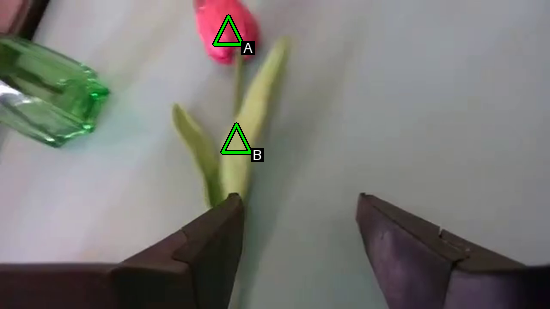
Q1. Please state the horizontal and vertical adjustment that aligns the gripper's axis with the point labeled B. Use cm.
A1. left by 3, up by 2

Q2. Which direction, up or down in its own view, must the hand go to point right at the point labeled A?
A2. up

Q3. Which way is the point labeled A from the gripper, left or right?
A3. left

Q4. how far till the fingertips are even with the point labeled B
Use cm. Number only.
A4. 4

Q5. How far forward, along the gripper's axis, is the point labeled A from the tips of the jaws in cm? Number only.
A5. 7

